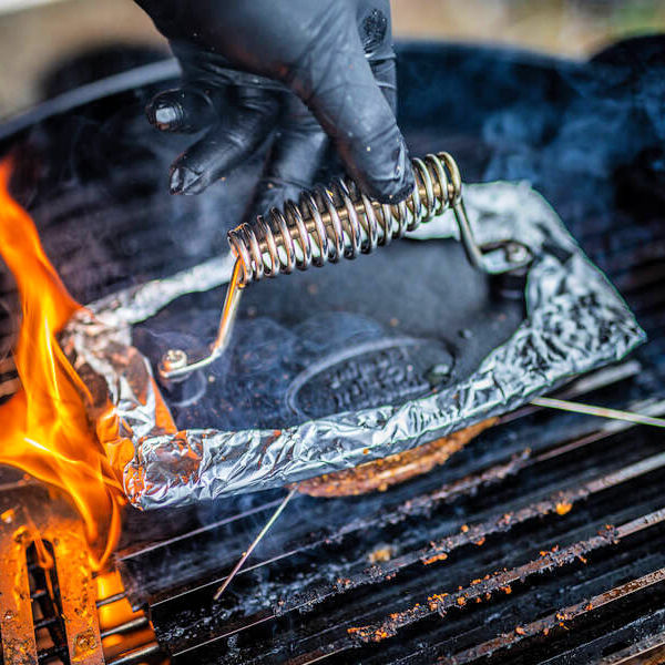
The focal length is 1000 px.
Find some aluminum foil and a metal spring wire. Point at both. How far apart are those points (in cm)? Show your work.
Aluminum foil: at (365, 435), depth ≈ 38.0 cm
Metal spring wire: at (341, 221), depth ≈ 37.9 cm
Gap across the image ≈ 8.2 cm
Depth gap = 38.0 − 37.9 = 0.1 cm
Distance = √(gap across the image² + depth gap²) = √(8.2² + 0.1²) = 8.2 cm
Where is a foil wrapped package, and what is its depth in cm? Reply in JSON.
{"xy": [347, 355], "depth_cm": 42.1}
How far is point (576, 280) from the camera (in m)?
0.435
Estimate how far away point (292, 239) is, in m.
0.374
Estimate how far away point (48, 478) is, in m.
0.402
